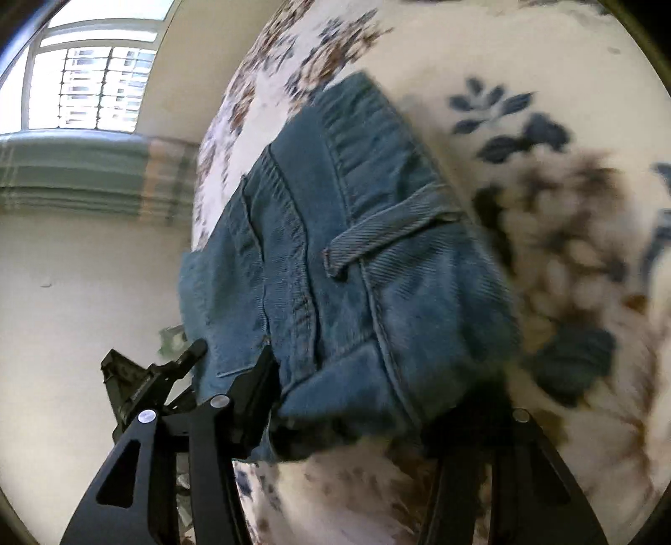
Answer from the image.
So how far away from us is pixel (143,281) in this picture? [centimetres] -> 150.7 cm.
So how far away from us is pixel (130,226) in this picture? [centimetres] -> 136.9 cm.
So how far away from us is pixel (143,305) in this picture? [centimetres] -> 143.6 cm.
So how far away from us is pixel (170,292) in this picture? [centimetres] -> 162.8 cm.
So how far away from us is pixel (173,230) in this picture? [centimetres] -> 158.4 cm.
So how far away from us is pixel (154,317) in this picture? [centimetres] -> 145.7 cm.
